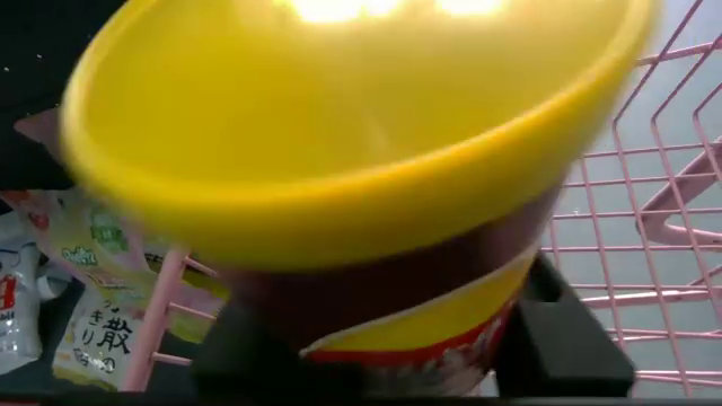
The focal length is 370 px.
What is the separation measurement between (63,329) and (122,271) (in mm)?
314

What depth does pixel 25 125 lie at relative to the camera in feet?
0.968

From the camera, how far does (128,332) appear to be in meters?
0.395

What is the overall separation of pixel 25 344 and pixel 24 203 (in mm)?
284

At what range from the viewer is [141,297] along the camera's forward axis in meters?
0.262

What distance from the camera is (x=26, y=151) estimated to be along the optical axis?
308 mm

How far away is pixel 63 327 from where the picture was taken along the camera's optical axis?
1.503 ft

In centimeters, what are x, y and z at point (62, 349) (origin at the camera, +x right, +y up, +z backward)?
(-32.3, -15.9, -41.8)

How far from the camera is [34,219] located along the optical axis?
0.932 feet

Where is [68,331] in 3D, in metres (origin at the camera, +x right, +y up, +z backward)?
(-0.322, -0.141, -0.423)

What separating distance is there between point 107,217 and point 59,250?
0.099 metres

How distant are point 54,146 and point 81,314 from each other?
0.217m

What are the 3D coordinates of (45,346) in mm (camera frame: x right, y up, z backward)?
(-374, -171, -458)

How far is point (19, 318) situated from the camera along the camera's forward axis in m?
0.460

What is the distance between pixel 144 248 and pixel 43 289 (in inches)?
14.72

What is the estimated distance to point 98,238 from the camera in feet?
0.789

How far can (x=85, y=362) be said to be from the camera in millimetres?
399
